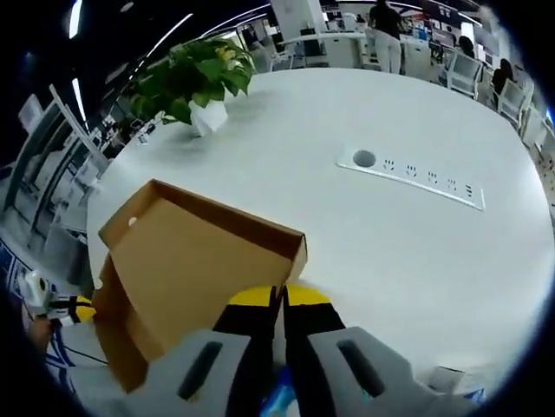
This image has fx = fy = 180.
Of pixel (207, 327) and pixel (166, 204), which sits deeper in the scene?
Answer: pixel (166, 204)
I need to know which of pixel (332, 295) and pixel (376, 85) is farther from the camera.
Answer: pixel (376, 85)
distance from camera to pixel (202, 84)? Use centimetres. No need to be exact.
Answer: 35 centimetres
Give the 3D distance separating pixel (335, 98) and pixel (376, 85). Use centimetres. No need to be exact.
Answer: 18 centimetres
